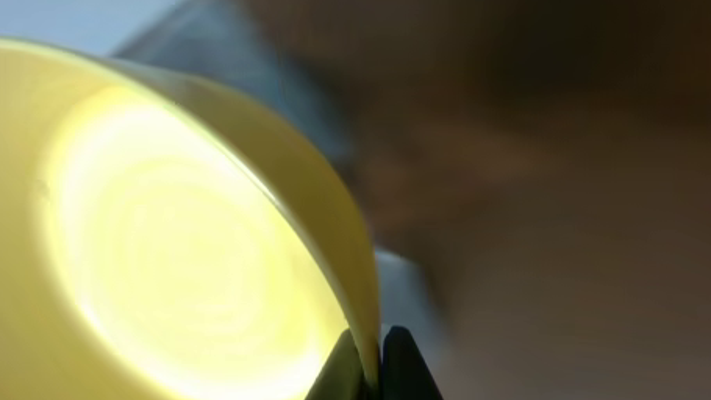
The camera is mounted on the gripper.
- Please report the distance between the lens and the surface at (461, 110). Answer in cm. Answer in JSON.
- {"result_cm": 35.4}
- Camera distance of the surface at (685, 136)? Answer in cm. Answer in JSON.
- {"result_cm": 27.8}
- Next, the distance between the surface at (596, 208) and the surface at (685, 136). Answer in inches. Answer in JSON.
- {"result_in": 2.5}
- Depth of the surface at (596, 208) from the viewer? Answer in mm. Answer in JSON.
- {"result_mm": 297}
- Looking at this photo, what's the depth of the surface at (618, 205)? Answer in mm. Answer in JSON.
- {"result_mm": 292}
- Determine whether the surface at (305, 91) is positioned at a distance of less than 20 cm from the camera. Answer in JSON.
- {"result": false}
